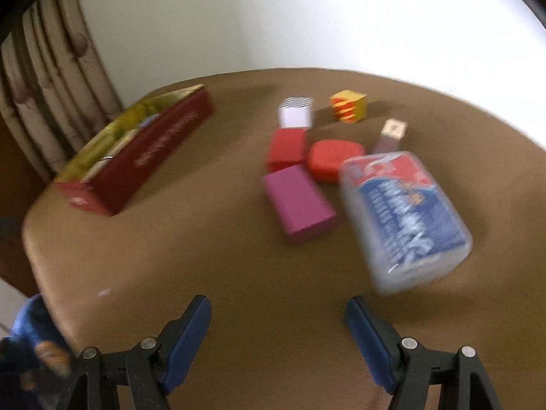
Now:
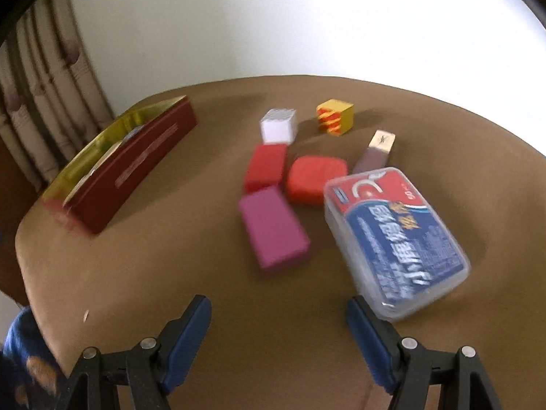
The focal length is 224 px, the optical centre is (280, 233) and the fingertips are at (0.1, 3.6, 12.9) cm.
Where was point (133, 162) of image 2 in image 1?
[152, 145]
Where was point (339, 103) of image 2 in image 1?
[352, 94]
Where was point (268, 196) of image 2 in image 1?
[292, 173]
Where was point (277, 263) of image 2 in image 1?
[303, 229]
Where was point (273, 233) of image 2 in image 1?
[298, 204]
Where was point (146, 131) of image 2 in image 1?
[164, 117]
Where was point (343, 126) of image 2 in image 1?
[357, 115]
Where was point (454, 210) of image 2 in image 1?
[461, 194]
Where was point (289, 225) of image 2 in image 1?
[314, 198]
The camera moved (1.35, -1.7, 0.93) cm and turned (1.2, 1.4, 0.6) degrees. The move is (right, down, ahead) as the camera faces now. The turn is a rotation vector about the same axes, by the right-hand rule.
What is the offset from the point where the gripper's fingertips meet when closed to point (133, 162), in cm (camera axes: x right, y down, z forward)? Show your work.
In image 1: (152, 145)
Lens distortion: too large to triangulate
Depth ≈ 21.8 cm
Right of the camera ≈ -17.6 cm
Down from the camera ≈ -8.5 cm
From the fingertips = (right, down, depth) - fingertips = (-17.6, -8.5, 21.8) - (0.1, 3.6, 12.9) = (-17.7, -12.1, 8.9) cm
Between the fingers? no
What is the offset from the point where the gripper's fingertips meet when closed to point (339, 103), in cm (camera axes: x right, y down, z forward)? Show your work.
In image 1: (352, 94)
Lens distortion: too large to triangulate
Depth ≈ 22.4 cm
Right of the camera ≈ 6.9 cm
Down from the camera ≈ -15.1 cm
From the fingertips = (right, down, depth) - fingertips = (6.9, -15.1, 22.4) - (0.1, 3.6, 12.9) = (6.8, -18.7, 9.5) cm
Between the fingers? no
